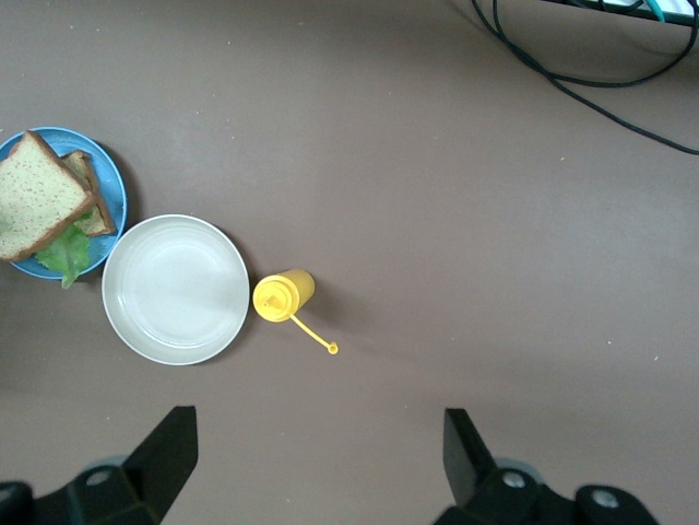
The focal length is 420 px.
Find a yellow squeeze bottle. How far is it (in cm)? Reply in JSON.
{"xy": [280, 294], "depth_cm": 42.1}
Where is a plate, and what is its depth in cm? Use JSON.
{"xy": [176, 284], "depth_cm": 56.7}
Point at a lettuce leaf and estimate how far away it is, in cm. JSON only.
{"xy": [63, 256], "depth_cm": 55.0}
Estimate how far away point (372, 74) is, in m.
0.54
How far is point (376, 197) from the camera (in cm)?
55.1
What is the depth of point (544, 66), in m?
0.53
